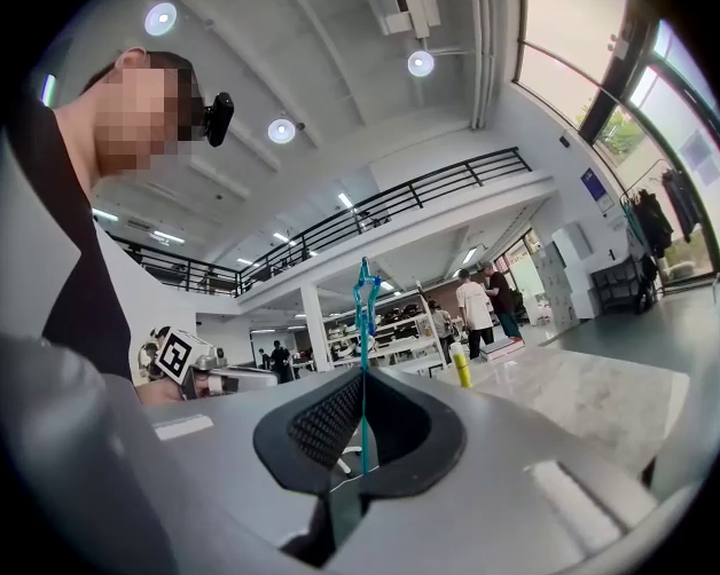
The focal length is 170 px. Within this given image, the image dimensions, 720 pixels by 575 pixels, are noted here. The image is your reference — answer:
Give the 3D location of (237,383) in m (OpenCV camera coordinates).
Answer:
(-0.176, 0.138, 0.203)

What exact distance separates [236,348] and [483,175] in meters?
7.90

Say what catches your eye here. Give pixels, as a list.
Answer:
- star stick [366, 328]

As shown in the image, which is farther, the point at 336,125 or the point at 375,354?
the point at 336,125

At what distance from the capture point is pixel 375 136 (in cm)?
340.0

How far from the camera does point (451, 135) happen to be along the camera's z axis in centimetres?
289.8

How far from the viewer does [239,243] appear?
4.96 m

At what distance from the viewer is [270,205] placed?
4404 millimetres

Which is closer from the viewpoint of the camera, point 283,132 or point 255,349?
point 283,132

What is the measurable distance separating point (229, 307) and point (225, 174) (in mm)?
3742

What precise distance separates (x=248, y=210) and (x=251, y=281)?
230.8cm

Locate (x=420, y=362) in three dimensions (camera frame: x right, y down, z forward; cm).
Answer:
(104.2, 132.0, 279.5)

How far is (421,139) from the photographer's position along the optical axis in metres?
3.08

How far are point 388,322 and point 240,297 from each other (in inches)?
149.72

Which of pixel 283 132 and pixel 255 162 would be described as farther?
pixel 255 162

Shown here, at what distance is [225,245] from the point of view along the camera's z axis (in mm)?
5089

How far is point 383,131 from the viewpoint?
10.893 ft

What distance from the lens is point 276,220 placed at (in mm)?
5685
